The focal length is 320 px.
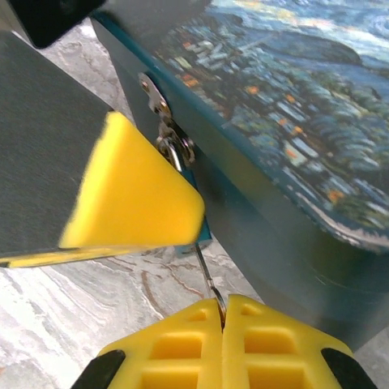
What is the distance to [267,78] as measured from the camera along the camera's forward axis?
0.087 meters

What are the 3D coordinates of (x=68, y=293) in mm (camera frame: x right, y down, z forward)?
(-70, 55, 181)

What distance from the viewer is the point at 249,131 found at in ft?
0.253

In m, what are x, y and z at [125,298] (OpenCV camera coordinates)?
(-0.036, 0.055, 0.170)

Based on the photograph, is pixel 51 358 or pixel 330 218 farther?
pixel 51 358

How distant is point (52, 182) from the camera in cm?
7.3

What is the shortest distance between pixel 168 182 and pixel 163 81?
3.5 centimetres

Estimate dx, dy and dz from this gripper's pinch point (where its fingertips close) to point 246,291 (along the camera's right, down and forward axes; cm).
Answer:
(1.8, 1.2, 6.1)

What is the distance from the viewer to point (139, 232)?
0.082m

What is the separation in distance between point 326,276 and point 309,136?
3.3 cm

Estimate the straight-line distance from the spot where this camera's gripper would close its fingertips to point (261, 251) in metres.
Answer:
0.029

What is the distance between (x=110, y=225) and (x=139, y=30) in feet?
0.269

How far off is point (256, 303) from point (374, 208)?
0.043 meters

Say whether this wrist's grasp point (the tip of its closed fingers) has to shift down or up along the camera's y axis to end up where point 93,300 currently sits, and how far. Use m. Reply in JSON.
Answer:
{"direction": "down", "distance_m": 0.022}

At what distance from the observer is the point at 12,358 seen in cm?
17.0

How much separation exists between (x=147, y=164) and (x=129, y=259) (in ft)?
0.362

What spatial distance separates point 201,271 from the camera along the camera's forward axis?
0.543ft

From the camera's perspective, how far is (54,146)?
75 millimetres

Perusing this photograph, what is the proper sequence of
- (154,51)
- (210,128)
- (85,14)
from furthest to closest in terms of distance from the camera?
(85,14) → (154,51) → (210,128)

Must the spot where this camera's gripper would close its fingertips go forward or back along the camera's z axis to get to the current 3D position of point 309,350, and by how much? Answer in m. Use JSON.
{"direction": "back", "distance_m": 0.032}

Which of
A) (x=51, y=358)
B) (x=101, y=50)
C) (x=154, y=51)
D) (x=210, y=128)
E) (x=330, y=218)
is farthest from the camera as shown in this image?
(x=101, y=50)

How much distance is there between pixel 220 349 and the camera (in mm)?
64

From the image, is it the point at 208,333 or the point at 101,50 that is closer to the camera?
the point at 208,333

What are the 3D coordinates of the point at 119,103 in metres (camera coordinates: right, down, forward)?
(-0.059, -0.073, 0.257)

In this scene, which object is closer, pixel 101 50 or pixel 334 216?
pixel 334 216

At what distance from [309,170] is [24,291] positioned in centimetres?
18.5

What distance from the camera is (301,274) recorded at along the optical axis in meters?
0.086
